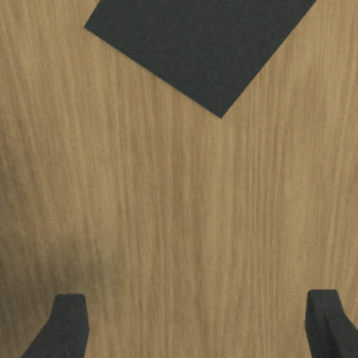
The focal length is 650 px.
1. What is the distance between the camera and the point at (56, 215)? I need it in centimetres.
44.4
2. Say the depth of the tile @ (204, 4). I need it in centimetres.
36.3
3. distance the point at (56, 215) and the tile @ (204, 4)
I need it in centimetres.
17.6
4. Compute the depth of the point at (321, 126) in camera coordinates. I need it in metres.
0.399
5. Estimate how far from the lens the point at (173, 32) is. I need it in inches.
14.6
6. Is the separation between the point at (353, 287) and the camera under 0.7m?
yes
